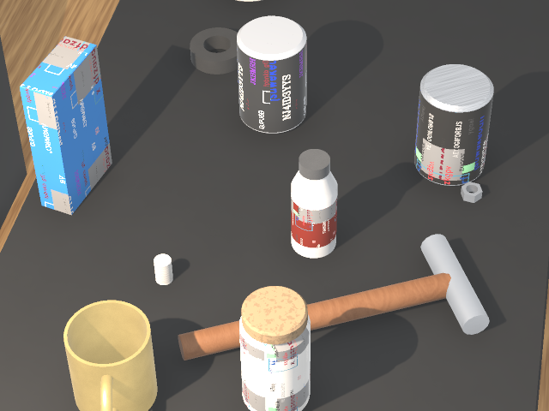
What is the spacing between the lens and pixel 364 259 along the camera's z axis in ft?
4.490

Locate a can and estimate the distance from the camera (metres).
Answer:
[272, 74], 1.439 metres

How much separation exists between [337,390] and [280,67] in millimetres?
364

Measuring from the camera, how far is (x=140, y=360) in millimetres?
1187

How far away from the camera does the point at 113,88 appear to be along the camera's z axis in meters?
1.561

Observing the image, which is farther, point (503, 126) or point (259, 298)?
point (503, 126)

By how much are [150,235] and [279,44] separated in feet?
0.789

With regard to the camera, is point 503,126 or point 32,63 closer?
point 503,126

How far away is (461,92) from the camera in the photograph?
1.379 meters

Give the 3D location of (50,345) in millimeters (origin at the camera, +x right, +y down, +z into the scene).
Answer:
(-211, 132, 1295)

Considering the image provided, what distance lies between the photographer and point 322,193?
1313 mm

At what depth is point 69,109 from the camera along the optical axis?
134.4 cm

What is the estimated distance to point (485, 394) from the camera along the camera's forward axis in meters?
1.248

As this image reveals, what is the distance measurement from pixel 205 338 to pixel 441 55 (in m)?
0.512

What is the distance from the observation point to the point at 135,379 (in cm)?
119.8

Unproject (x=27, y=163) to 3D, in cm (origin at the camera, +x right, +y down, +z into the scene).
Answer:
(-45.4, -7.6, 252.8)

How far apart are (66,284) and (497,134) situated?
1.624 ft
